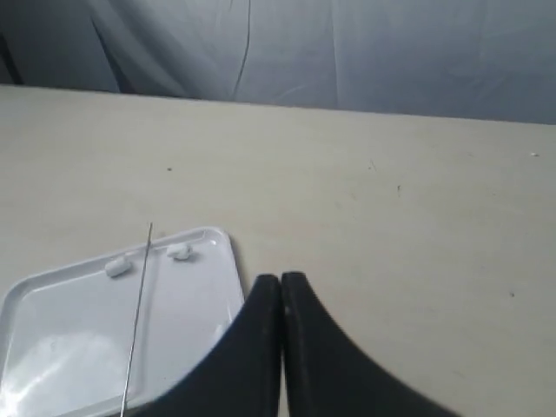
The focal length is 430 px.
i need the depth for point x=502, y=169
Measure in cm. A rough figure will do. 57 cm
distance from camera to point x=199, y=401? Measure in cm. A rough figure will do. 6 cm
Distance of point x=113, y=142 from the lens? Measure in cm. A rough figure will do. 75 cm
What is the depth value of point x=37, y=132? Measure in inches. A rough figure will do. 32 in
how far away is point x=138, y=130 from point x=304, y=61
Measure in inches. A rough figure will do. 14 in
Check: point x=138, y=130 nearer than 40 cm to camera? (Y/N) N
